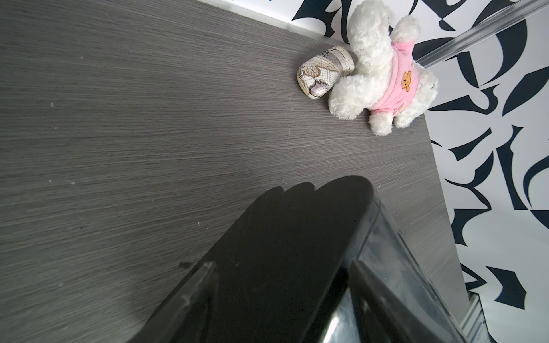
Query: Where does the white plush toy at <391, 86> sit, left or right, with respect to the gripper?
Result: right
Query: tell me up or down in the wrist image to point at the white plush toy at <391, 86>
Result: up
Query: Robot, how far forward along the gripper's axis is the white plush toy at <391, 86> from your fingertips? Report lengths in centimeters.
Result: approximately 35.2 cm
